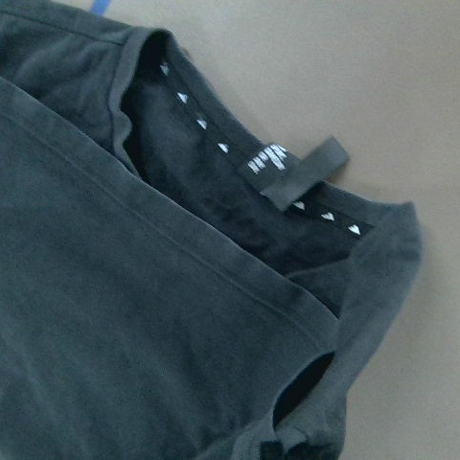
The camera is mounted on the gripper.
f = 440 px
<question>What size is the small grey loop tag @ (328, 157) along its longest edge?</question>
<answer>5.4cm</answer>
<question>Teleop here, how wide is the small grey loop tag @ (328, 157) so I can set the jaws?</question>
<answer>1.5cm</answer>
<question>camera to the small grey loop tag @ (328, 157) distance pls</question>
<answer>26.0cm</answer>
